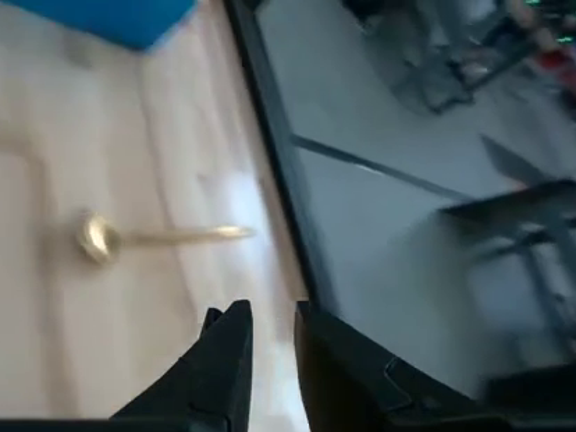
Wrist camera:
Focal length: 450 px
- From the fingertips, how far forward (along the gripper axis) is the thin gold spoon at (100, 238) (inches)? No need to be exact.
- about 8 inches
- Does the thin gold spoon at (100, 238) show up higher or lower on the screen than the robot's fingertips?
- higher
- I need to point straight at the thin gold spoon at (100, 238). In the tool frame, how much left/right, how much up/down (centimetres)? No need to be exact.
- 10 centimetres left / 5 centimetres down
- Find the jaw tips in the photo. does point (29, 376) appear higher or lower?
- lower
